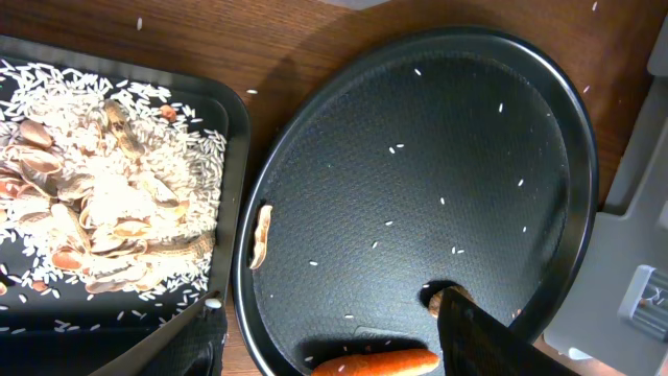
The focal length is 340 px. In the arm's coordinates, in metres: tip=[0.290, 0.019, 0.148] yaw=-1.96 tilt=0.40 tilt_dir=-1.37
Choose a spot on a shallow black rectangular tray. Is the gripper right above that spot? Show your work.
Shallow black rectangular tray: at (40, 350)
Where the gripper would land: (263, 190)
Offset right in the picture ≈ -0.141 m
Offset up in the picture ≈ -0.094 m
Picture right, in the arm's axes = (cos(yaw), sin(yaw)) = (cos(-1.96), sin(-1.96)) = (-0.379, -0.925)
Picture up, in the arm's axes = (-sin(yaw), cos(yaw)) = (0.925, -0.379)
Move = offset right · picture right + offset up · picture up = -0.141 · (-0.379, -0.925) + (-0.094) · (0.925, -0.379) = (-0.034, 0.166) m
Goal = tip + move = (0.290, 0.019) + (-0.034, 0.166) = (0.256, 0.185) m
Distance to move = √((-0.034)² + 0.166²) = 0.169 m
Lined up (within 0.02 m)? 0.169 ≥ 0.02, so no
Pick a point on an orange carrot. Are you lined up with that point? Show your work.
Orange carrot: at (404, 360)
Where the gripper would land: (263, 190)
Offset right in the picture ≈ 0.121 m
Offset up in the picture ≈ -0.171 m
Picture right, in the arm's axes = (cos(yaw), sin(yaw)) = (cos(-1.96), sin(-1.96)) = (-0.379, -0.925)
Picture up, in the arm's axes = (-sin(yaw), cos(yaw)) = (0.925, -0.379)
Move = offset right · picture right + offset up · picture up = 0.121 · (-0.379, -0.925) + (-0.171) · (0.925, -0.379) = (-0.204, -0.047) m
Goal = tip + move = (0.290, 0.019) + (-0.204, -0.047) = (0.086, -0.028) m
Distance to move = √((-0.204)² + (-0.047)²) = 0.209 m
Lined up (within 0.02 m)? 0.209 ≥ 0.02, so no
